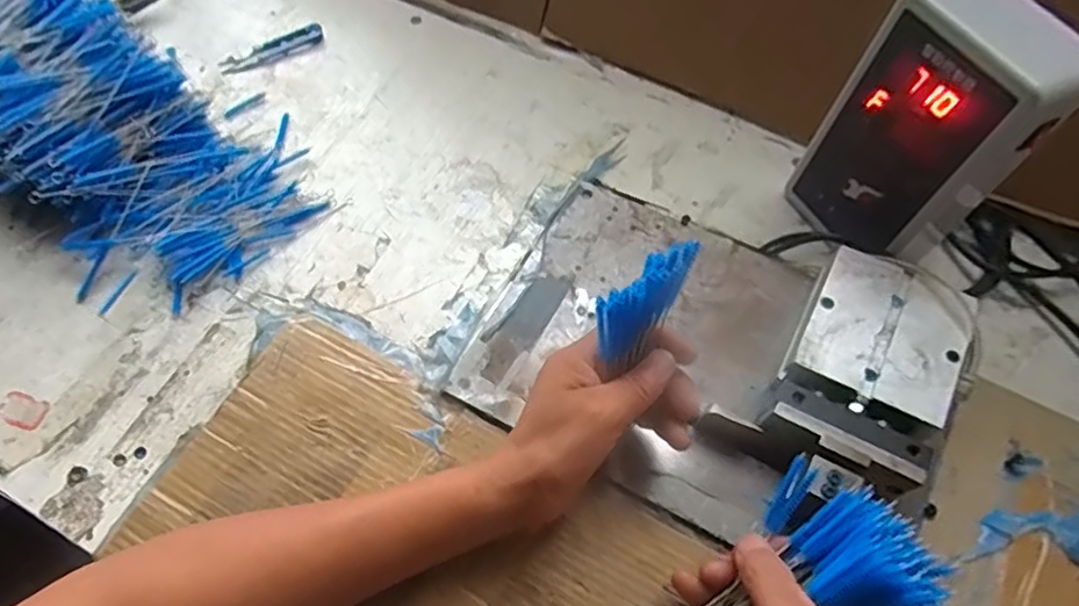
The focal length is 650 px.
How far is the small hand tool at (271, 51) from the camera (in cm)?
62.9
